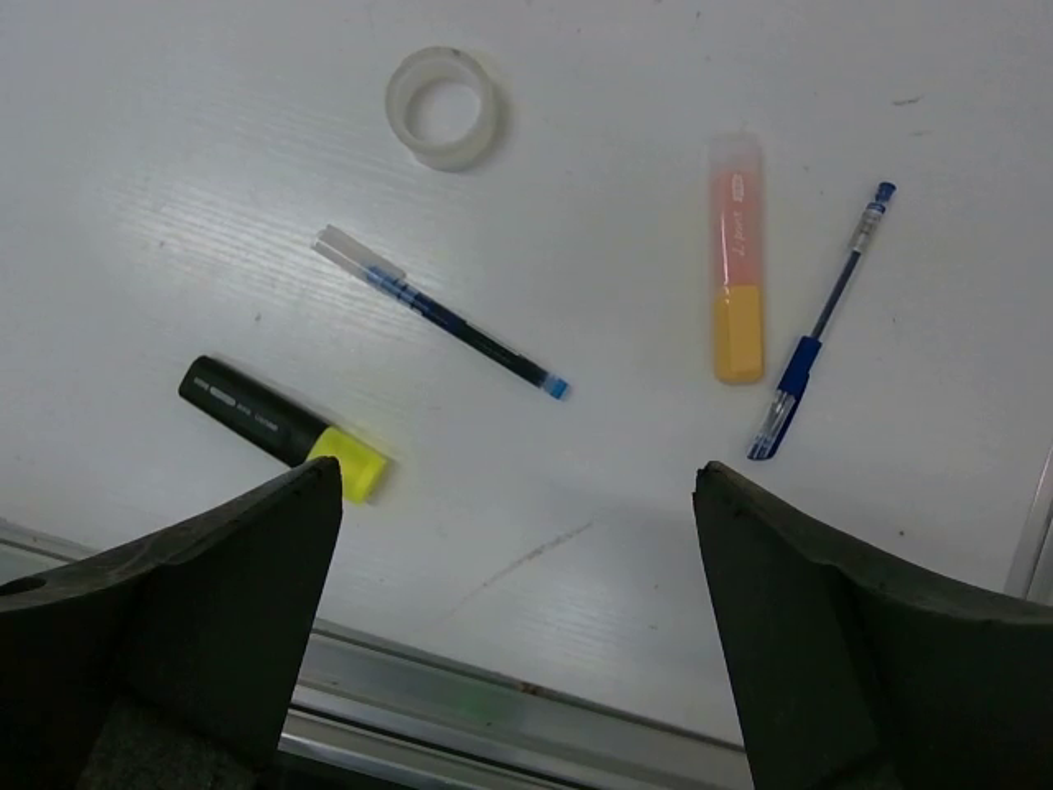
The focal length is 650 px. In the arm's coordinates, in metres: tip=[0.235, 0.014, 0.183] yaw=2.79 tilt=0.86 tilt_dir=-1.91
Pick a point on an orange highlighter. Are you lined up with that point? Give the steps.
Orange highlighter: pixel (736, 206)
Where the gripper would land, going straight down: (534, 425)
Gap right in the image ≈ 0.098 m
Gap up in the image ≈ 0.107 m
Image right, in the arm's axes = (cos(yaw), sin(yaw)) = (cos(2.79), sin(2.79)) = (-0.939, 0.344)
Image up, in the arm's axes = (-sin(yaw), cos(yaw)) = (-0.344, -0.939)
Move = gap right × image right + gap up × image up = 0.098 × (-0.939, 0.344) + 0.107 × (-0.344, -0.939) = (-0.129, -0.067) m
New position = tip + move = (0.235, 0.014) + (-0.129, -0.067) = (0.106, -0.053) m
Distance to move = √((-0.129)² + (-0.067)²) = 0.145 m
Lined up (within 0.02 m)? 0.145 ≥ 0.02, so no
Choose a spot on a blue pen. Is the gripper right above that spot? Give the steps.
Blue pen: pixel (795, 377)
Where the gripper would land, going straight down: (534, 425)
Gap right in the image ≈ 0.126 m
Gap up in the image ≈ 0.025 m
Image right, in the arm's axes = (cos(yaw), sin(yaw)) = (cos(2.79), sin(2.79)) = (-0.939, 0.344)
Image up, in the arm's axes = (-sin(yaw), cos(yaw)) = (-0.344, -0.939)
Move = gap right × image right + gap up × image up = 0.126 × (-0.939, 0.344) + 0.025 × (-0.344, -0.939) = (-0.127, 0.020) m
New position = tip + move = (0.235, 0.014) + (-0.127, 0.020) = (0.108, 0.034) m
Distance to move = √((-0.127)² + 0.020²) = 0.129 m
Lined up (within 0.02 m)? 0.129 ≥ 0.02, so no
